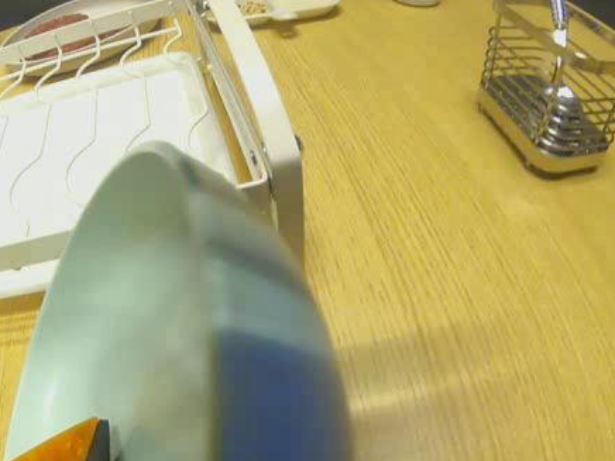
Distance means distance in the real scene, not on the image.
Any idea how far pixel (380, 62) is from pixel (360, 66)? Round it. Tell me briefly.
Straight line: 0.02 meters.

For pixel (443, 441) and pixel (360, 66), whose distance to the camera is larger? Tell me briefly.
Pixel (360, 66) lies farther out.

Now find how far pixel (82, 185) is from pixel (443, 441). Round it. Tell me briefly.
Roughly 0.29 meters in a straight line.

